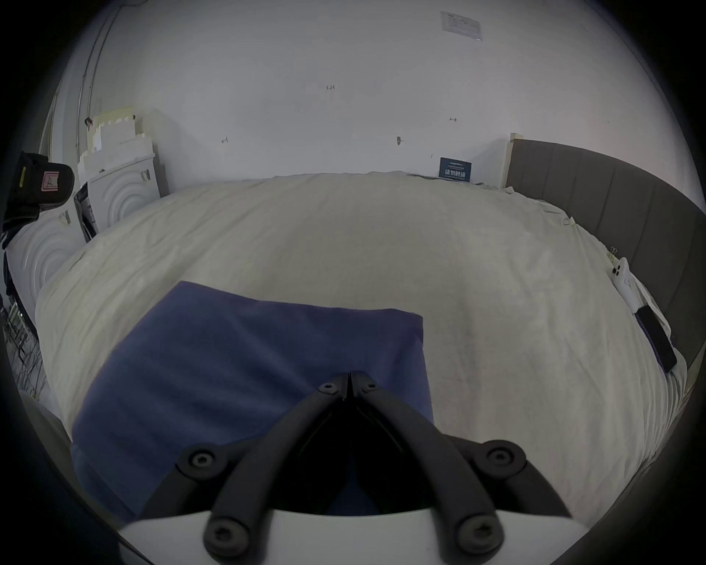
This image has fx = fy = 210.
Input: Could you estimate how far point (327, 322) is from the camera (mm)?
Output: approx. 142 mm
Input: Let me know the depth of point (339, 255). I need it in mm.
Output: approx. 256 mm
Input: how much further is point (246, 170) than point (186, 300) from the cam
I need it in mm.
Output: approx. 855 mm
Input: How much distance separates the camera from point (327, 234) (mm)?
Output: approx. 300 mm
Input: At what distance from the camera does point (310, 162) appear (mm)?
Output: approx. 967 mm
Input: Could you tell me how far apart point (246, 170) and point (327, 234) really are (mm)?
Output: approx. 1080 mm
